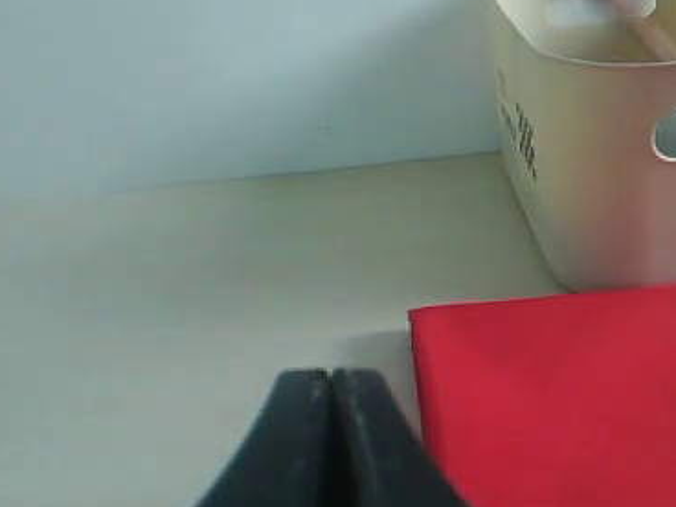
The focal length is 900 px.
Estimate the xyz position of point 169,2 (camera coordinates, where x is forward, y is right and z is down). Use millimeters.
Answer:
(612, -116, -172)

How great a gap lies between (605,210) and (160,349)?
0.250 metres

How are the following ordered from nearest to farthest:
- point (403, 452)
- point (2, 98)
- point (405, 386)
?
point (403, 452)
point (405, 386)
point (2, 98)

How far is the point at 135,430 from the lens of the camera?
44.9 centimetres

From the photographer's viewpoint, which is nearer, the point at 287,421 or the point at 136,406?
the point at 287,421

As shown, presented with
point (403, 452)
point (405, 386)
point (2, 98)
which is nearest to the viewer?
point (403, 452)

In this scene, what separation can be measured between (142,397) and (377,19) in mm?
312

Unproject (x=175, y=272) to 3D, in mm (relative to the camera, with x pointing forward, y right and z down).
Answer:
(578, -104, 12)

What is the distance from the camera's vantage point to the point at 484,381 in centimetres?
42.6

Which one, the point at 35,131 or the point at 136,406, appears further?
the point at 35,131

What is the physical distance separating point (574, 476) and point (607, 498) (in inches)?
0.61

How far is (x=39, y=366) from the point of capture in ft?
1.649

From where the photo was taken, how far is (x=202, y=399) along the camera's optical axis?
46.3cm

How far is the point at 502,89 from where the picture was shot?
1.930 feet

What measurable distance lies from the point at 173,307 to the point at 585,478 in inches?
10.47

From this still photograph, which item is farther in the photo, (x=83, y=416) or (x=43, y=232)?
(x=43, y=232)

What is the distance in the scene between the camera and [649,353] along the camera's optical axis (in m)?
0.431

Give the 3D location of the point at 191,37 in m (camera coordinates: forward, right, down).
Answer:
(0.626, -0.103, -0.151)

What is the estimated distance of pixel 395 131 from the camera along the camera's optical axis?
674 millimetres

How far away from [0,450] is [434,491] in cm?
40.3

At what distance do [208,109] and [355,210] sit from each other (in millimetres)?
134

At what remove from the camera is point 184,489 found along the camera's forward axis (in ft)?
1.346

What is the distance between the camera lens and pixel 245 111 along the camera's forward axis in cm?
65.8
